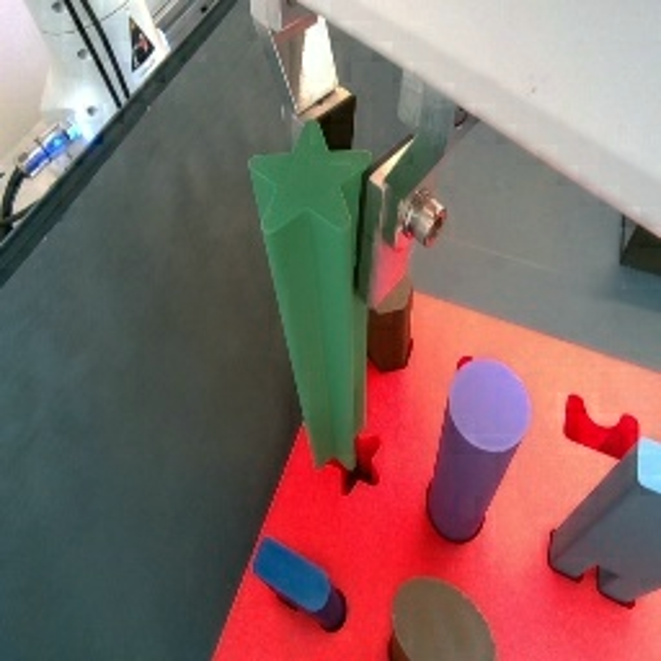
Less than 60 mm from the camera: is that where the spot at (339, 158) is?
no

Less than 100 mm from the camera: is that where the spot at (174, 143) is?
no

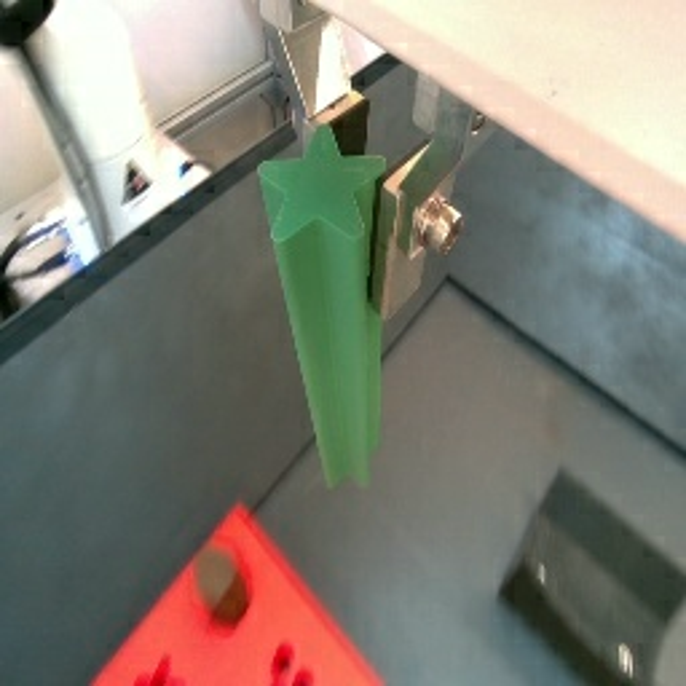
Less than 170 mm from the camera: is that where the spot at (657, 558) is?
no

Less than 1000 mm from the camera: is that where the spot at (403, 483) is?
yes

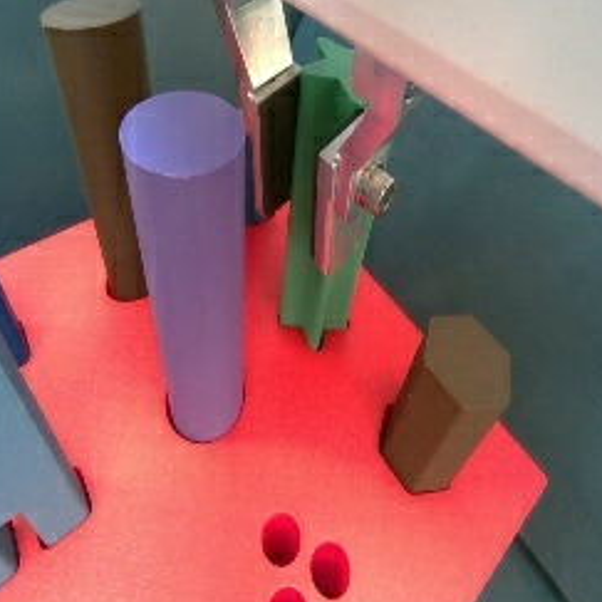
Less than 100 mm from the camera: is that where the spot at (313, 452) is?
no

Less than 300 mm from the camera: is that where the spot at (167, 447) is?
yes

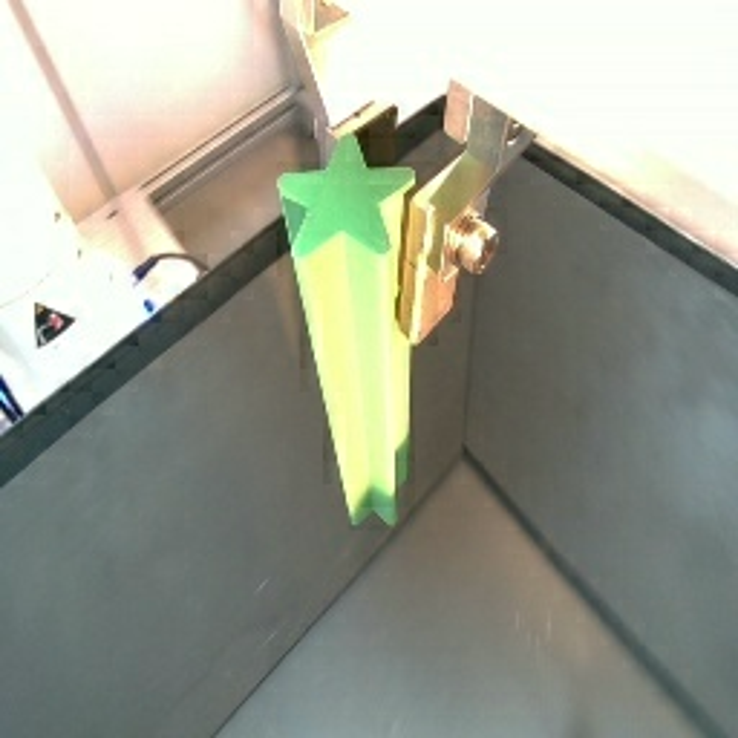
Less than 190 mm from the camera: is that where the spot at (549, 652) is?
no

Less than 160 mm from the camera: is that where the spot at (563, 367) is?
no

